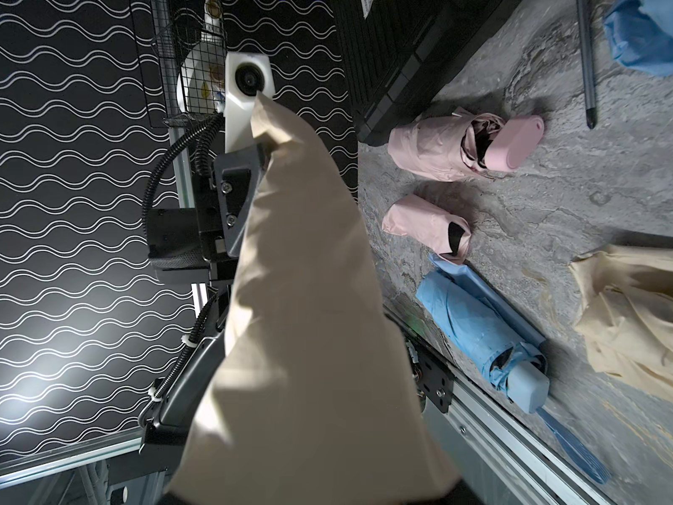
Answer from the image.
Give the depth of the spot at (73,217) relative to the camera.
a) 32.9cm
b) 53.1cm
b

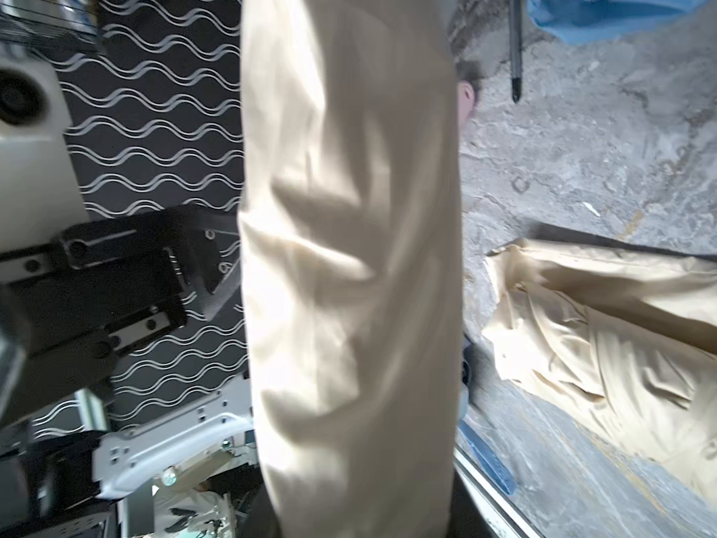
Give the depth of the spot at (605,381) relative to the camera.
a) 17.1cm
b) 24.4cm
a

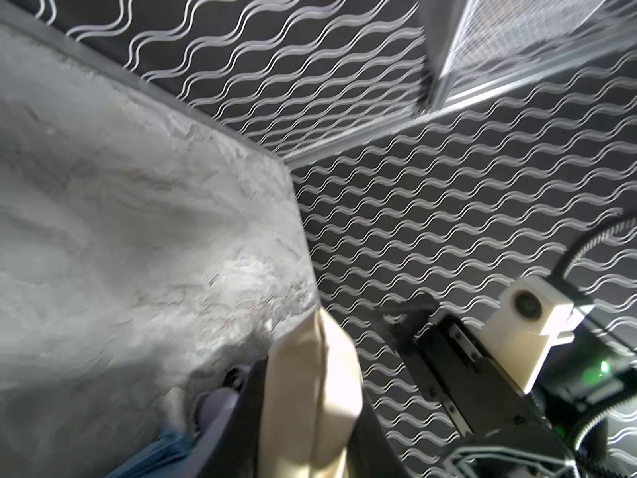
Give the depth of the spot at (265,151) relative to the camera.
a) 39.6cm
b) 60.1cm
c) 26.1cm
b

